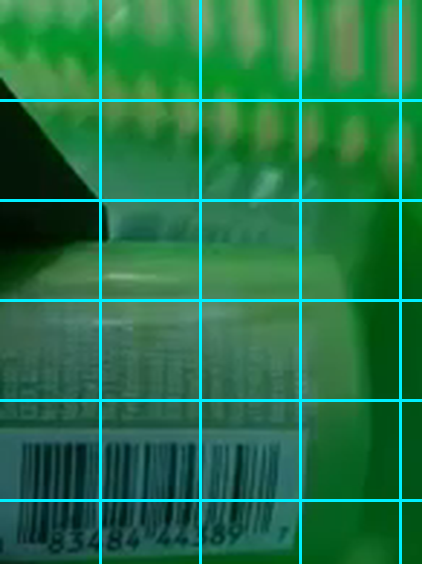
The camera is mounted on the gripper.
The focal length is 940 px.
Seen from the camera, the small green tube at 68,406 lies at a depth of 8.0 cm.
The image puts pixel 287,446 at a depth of 8.6 cm.
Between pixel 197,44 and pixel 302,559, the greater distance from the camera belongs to pixel 197,44.
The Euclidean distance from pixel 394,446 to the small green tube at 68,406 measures 6.4 cm.
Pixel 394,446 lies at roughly 13.0 cm from the camera.
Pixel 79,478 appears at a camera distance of 8.1 cm.
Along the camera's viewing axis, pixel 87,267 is 8.6 cm out.
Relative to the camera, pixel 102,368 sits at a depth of 8.2 cm.
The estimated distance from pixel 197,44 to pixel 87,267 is 5.7 cm.
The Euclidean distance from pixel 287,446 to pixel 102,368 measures 1.9 cm.
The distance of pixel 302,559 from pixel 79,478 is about 2.4 cm.
